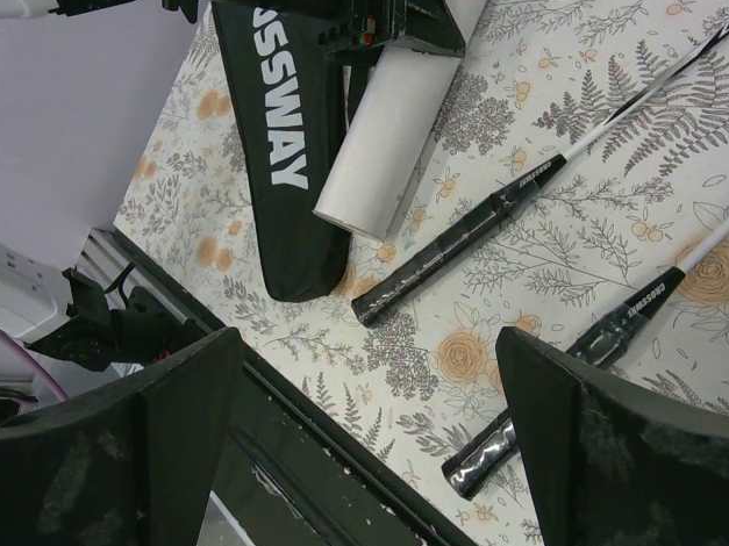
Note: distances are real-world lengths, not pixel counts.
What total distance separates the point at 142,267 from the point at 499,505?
1.820 feet

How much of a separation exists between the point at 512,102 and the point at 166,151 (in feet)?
1.682

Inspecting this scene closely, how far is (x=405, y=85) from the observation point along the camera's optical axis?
0.373 metres

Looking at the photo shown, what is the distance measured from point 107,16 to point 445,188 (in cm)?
59.8

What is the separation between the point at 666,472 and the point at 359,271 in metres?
0.364

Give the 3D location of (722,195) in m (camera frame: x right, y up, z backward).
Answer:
(0.222, 0.048, -0.276)

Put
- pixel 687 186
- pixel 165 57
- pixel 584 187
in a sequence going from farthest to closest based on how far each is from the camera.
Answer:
1. pixel 165 57
2. pixel 584 187
3. pixel 687 186

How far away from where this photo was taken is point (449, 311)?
36.4 cm

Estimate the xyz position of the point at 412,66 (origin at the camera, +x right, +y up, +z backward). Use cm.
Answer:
(3.9, 16.9, -37.3)

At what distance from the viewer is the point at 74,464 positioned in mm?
68

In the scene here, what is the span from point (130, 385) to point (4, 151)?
0.738 m

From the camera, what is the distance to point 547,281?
325 mm

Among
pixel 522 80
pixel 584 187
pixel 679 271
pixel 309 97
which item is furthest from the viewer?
pixel 309 97

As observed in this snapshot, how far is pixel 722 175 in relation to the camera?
0.278 m

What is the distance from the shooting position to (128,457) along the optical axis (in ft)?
0.272

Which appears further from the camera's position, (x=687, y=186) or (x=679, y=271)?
(x=687, y=186)

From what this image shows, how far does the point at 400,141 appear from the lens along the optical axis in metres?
0.374

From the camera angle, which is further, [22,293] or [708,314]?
[22,293]

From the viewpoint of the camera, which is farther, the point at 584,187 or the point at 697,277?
the point at 584,187

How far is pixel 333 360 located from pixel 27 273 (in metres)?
0.292

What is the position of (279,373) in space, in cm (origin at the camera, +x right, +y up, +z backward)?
(-8.5, -10.1, -45.5)

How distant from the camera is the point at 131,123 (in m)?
0.742

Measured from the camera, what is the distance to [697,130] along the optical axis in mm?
291
